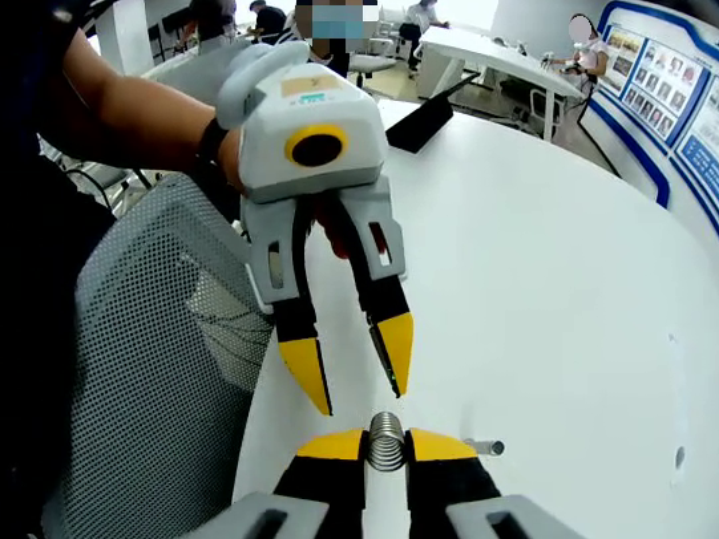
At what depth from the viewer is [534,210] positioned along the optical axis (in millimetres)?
359

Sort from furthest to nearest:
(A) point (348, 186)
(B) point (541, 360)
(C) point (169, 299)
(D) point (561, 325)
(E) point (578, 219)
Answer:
1. (E) point (578, 219)
2. (D) point (561, 325)
3. (B) point (541, 360)
4. (C) point (169, 299)
5. (A) point (348, 186)

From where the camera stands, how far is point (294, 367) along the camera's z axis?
0.138 meters

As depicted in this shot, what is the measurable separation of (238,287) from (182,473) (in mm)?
182

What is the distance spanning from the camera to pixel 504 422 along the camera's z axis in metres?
0.200

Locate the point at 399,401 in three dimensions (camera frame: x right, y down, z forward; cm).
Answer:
(3.2, 11.2, 21.7)

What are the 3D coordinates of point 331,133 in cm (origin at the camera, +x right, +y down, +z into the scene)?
(-1.3, -5.8, 10.9)

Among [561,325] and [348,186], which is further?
[561,325]

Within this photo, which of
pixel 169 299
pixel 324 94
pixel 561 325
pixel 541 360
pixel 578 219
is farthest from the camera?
pixel 578 219

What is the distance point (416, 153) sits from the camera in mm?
424

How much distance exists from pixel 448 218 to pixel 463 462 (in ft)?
1.020

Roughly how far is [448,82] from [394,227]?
202.2cm

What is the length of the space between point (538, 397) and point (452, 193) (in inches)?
11.17

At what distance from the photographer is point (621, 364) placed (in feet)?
0.720

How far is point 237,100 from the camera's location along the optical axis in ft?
0.339

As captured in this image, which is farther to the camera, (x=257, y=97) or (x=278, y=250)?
(x=278, y=250)

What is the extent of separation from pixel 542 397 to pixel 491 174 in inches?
13.52

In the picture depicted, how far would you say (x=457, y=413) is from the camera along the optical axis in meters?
0.208

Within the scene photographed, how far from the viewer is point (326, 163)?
129mm

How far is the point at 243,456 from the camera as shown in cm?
18.7

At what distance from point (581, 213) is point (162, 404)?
616mm

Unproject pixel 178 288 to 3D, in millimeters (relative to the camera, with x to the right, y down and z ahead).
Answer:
(-146, 11, 191)

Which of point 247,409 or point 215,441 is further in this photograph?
point 247,409
